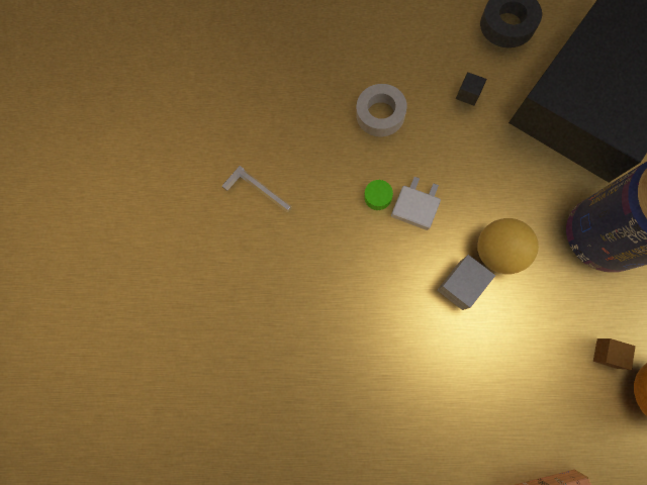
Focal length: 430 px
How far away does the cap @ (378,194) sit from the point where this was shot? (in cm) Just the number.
47.4
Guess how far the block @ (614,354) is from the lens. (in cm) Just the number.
41.3
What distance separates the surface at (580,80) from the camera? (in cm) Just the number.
44.4
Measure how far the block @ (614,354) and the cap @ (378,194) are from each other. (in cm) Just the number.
27.6
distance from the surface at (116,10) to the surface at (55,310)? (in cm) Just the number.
39.4
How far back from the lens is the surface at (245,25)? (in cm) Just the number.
55.3
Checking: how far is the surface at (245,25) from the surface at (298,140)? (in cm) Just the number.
17.7
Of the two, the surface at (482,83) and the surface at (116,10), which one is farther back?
surface at (116,10)
